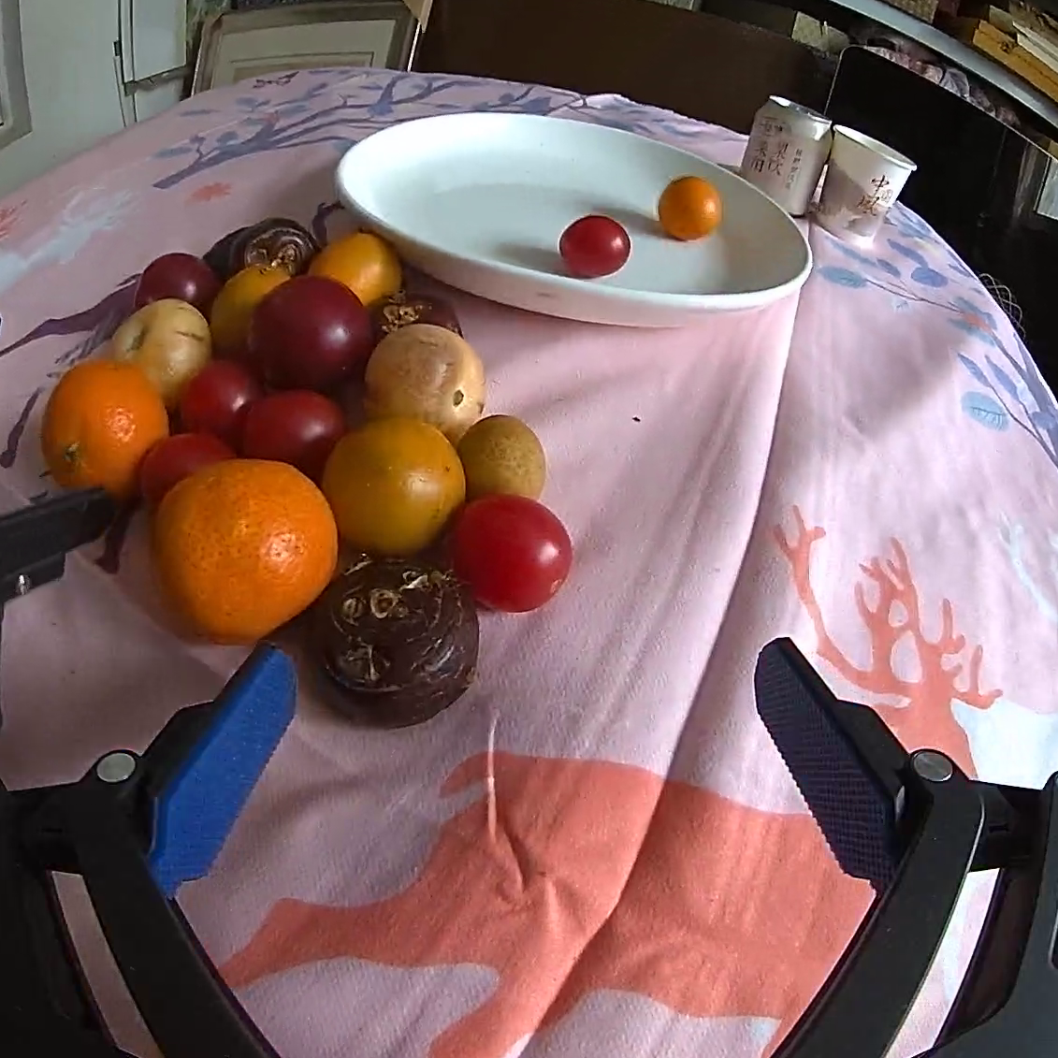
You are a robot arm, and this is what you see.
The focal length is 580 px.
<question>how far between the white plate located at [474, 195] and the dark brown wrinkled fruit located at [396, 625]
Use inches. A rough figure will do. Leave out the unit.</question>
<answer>11</answer>
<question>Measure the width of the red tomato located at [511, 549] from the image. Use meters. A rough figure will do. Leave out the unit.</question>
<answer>0.03</answer>
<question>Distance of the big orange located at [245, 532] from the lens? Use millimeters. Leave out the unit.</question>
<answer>109</answer>
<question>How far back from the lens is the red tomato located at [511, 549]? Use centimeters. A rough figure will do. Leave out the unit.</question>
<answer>14</answer>
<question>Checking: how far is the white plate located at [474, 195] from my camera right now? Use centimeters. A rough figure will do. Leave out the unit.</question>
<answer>31</answer>
